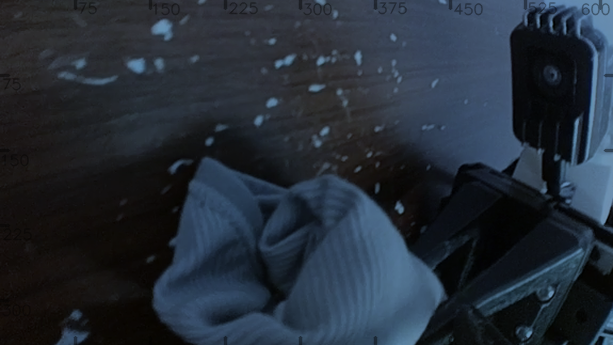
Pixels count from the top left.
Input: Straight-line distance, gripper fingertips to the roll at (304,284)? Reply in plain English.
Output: About 38 millimetres.
